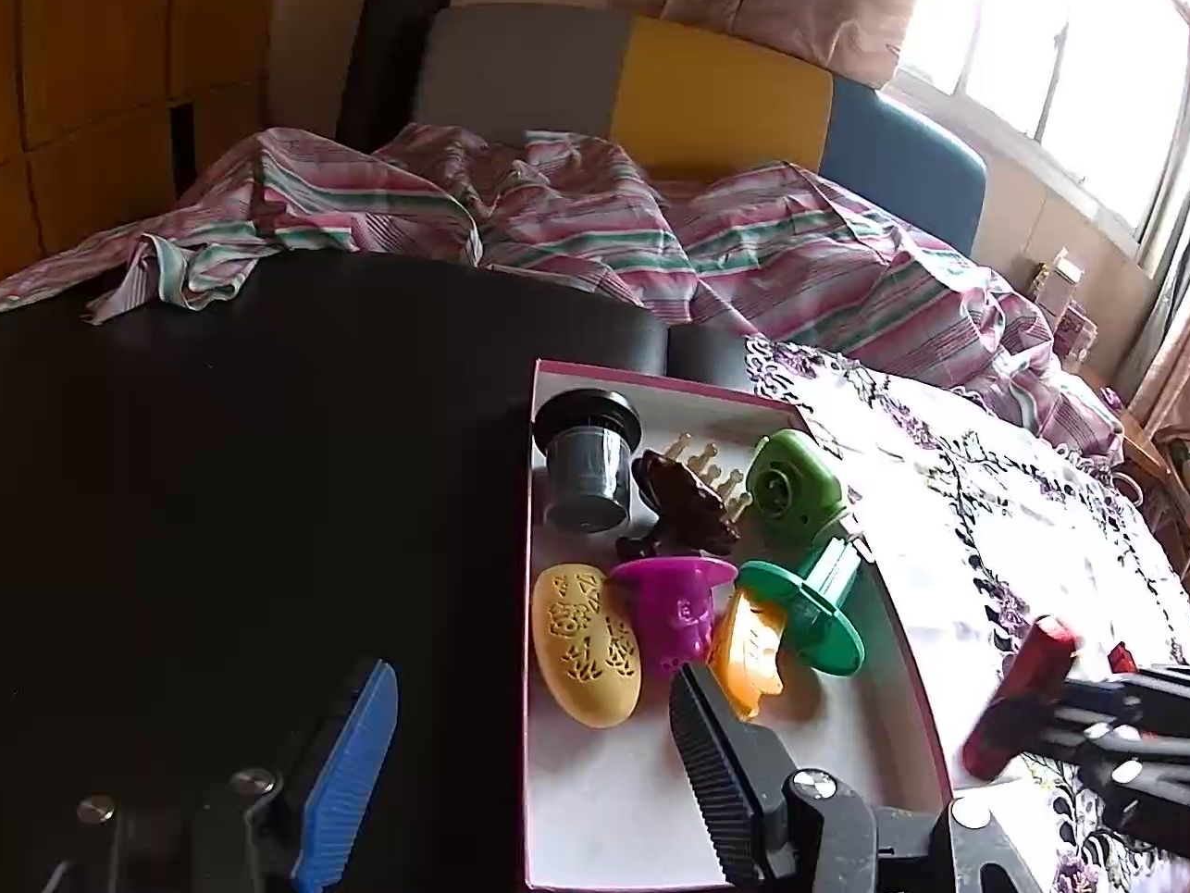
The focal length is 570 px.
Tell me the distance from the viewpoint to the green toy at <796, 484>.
Close to 28.7cm.
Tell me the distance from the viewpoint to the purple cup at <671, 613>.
Close to 22.5cm.
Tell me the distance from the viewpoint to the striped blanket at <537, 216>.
Close to 64.9cm.
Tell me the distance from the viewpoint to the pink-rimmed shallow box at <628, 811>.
Close to 19.8cm.
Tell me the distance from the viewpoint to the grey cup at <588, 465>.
Close to 27.1cm.
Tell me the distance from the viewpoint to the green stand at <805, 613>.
Close to 23.9cm.
